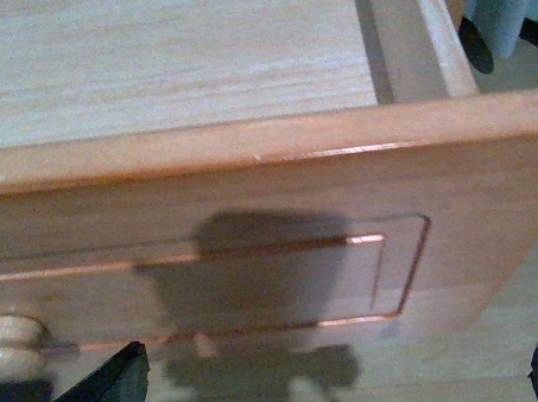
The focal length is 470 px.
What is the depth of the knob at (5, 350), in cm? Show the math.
Real size ~ 2.2 cm
Endpoints: (5, 316), (5, 380)
Apparent size = 380 - 316 = 64 px
Depth = focal length * real size / apparent size = 470 * 2.2 / 64 = 16.2 cm
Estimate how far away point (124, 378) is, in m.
0.09
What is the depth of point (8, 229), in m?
0.12
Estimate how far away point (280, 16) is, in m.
0.30
